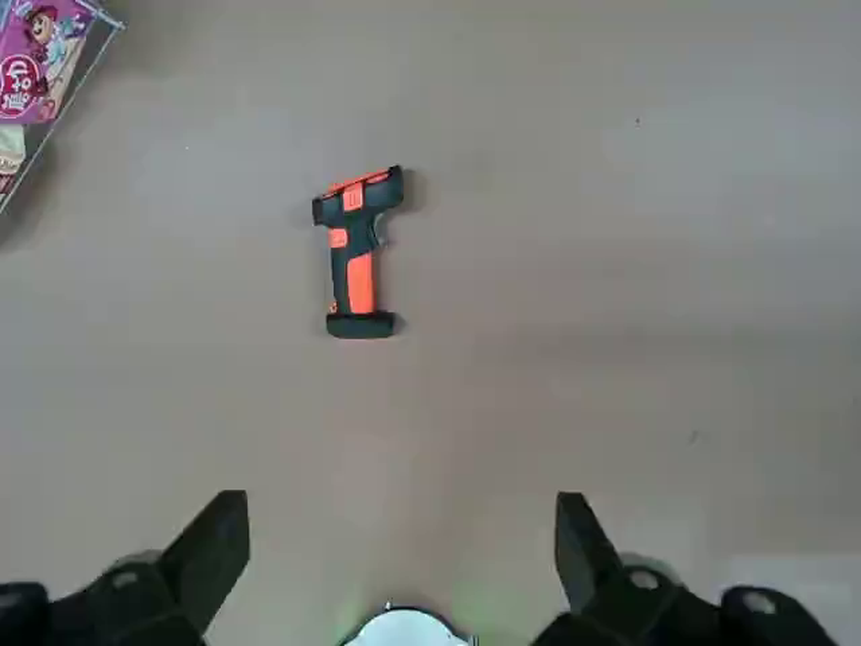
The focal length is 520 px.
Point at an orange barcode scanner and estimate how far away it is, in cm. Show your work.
Location: (351, 209)
Edge pixels: (357, 178), (357, 338)
Apparent size = 338 - 178 = 160 px
Real size: about 18.2 cm
Distance from the camera = focal length * real size / apparent size = 520 * 18.2 / 160 = 59.1 cm
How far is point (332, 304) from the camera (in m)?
0.631
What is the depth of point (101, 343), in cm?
64.7
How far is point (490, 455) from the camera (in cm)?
67.4
